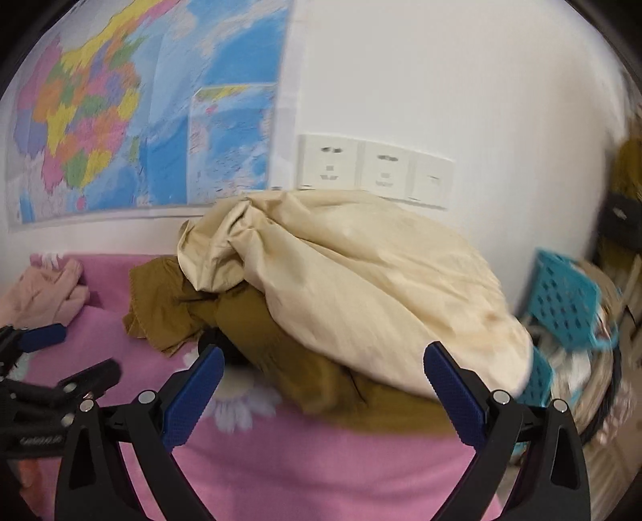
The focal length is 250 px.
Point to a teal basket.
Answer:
(565, 297)

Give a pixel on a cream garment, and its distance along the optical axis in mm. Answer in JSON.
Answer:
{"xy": [361, 289], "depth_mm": 192}

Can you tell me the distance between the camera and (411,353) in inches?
6.96

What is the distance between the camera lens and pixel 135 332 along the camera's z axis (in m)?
0.267

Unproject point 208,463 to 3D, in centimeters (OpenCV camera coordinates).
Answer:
(-10.8, 18.0, 16.4)

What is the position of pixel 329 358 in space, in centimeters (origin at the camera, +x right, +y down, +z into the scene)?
(0.6, 6.8, 19.1)

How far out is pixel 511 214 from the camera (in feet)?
1.329

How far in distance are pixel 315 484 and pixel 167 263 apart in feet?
0.951

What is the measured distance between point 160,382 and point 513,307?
78.5 cm

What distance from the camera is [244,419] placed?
219 mm

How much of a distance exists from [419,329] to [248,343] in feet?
0.539

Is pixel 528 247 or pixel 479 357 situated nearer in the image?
pixel 479 357

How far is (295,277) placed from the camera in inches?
7.92

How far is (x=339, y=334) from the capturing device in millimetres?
182

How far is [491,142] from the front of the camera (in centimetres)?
33.9

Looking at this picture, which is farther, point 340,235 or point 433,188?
point 433,188

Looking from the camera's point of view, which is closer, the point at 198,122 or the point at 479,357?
the point at 479,357

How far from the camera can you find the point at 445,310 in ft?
0.645

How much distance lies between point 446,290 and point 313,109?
0.995 ft

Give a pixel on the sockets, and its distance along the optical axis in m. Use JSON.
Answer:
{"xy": [373, 168], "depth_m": 0.353}
